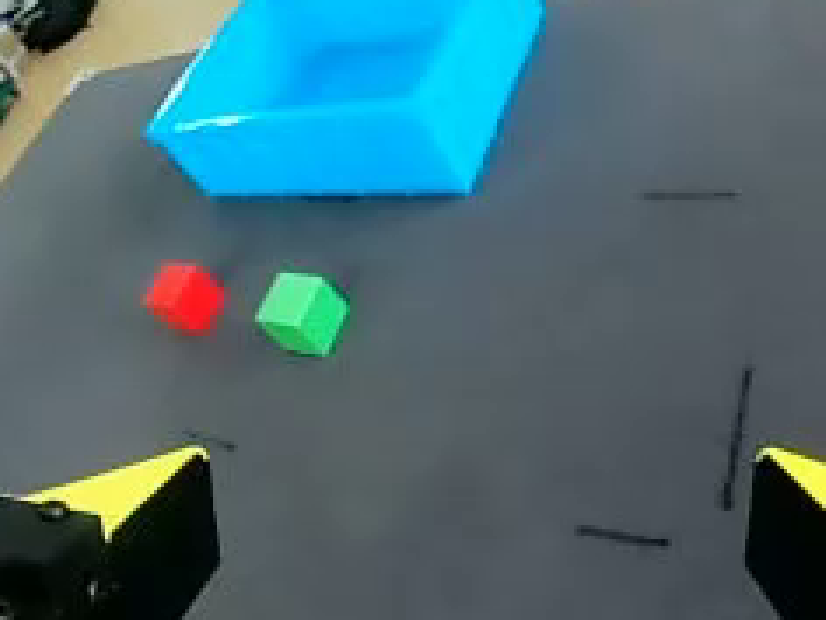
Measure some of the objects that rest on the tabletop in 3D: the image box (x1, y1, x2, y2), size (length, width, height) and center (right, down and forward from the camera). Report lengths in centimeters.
1. green cube: [256, 273, 350, 357]; [3.6, 3.3, 2.7]; [-5.4, 0.7, 38.2] cm

